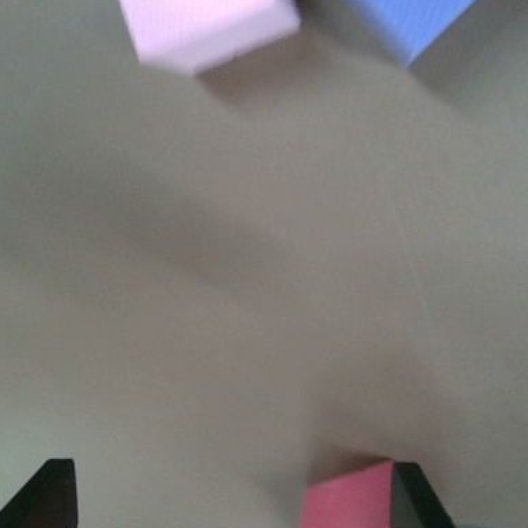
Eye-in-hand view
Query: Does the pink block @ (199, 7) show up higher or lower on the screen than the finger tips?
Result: higher
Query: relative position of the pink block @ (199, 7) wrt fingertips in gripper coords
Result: left: 16 millimetres, up: 167 millimetres, forward: 57 millimetres
